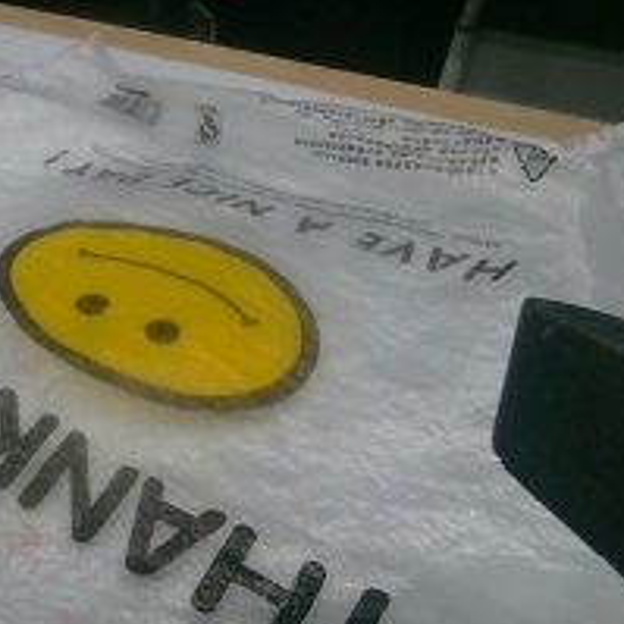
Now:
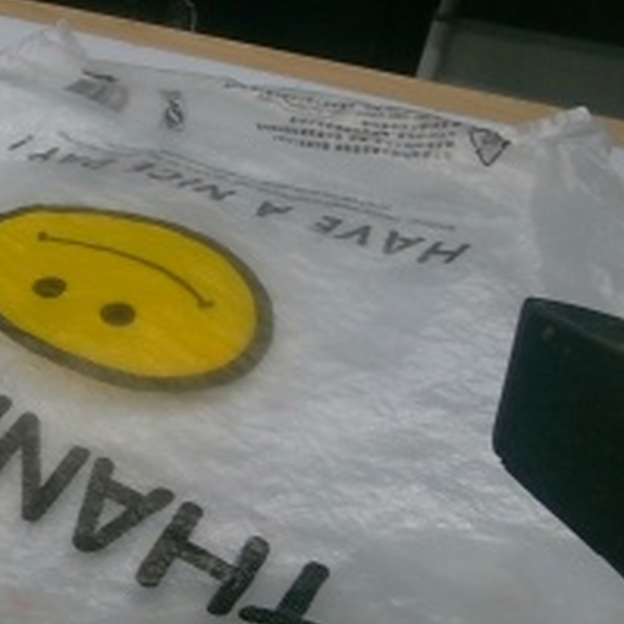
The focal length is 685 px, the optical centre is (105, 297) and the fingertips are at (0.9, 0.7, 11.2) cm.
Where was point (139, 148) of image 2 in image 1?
[176, 164]
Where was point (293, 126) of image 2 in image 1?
[332, 142]
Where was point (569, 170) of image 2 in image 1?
[620, 187]
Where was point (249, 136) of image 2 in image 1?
[286, 151]
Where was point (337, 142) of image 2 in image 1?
[377, 158]
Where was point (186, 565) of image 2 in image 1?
[242, 590]
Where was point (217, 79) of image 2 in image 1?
[254, 95]
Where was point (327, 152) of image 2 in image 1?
[367, 167]
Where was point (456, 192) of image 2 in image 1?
[501, 209]
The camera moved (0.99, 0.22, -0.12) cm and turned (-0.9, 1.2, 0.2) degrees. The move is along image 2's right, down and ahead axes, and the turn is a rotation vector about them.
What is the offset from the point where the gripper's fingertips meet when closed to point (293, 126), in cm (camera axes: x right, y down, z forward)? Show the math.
Same point in image 1: (332, 142)
Lens distortion: small
Corrected for the turn = (332, 142) rotated by (0.9, -1.2, -0.2) degrees = (316, 131)
Parallax in x = 316 − 293 = 23 px
Pixels from centre = 316 − 105 = 211 px
Depth = (focal length × move right − pixels from centre × move ahead) / parallax = (685 × 0.99 − 211 × (-0.12)) / 23 = (678.15 − (-25.32)) / 23 = 703.47 / 23 = 30.6 cm
Right of the camera = (x − centre x) × depth / focal length = (293 − 105) × 30.6 / 685 = 8.4 cm
Down from the camera = (y − centre y) × depth / focal length = (126 − 297) × 30.6 / 685 = -7.6 cm
From the fingertips = (right, down, depth) − fingertips = (8.4, -7.6, 30.6) − (0.9, 0.7, 11.2) = (7.5, -8.3, 19.4) cm
Is that point where the fingertips would close? no
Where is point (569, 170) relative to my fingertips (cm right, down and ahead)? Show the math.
Same point in image 1: (620, 187)
Lens distortion: small
Corrected for the turn = (620, 187) rotated by (0.9, -1.2, -0.2) degrees = (599, 176)
Parallax in x = 599 − 569 = 30 px
Pixels from centre = 599 − 105 = 494 px
Depth = (focal length × move right − pixels from centre × move ahead) / parallax = (685 × 0.99 − 494 × (-0.12)) / 30 = (678.15 − (-59.28)) / 30 = 737.43 / 30 = 24.6 cm
Right of the camera ≈ 16.9 cm
Down from the camera ≈ -4.6 cm
From the fingertips = (right, down, depth) − fingertips = (16.9, -4.6, 24.6) − (0.9, 0.7, 11.2) = (16.0, -5.3, 13.4) cm
Is that point where the fingertips would close? no
